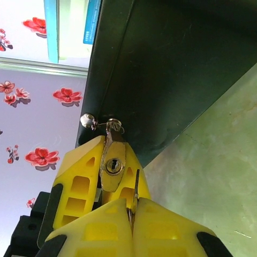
What's the camera depth reading for pixel (240, 66) in inches?
Answer:
4.8
How long would a straight line from the hooked-on padlock near (111, 167) to pixel (177, 83) be in inches?
Answer:
2.7
How far from pixel (122, 66) is pixel (59, 205) in inches?
Answer:
3.5
Please report the distance between the lens and pixel (122, 66). Use inches.
Answer:
5.0
distance camera pixel (178, 38)
Use inches.
Answer:
4.3
what depth is the hooked-on padlock near (111, 167) at
Use inches.
Answer:
4.5
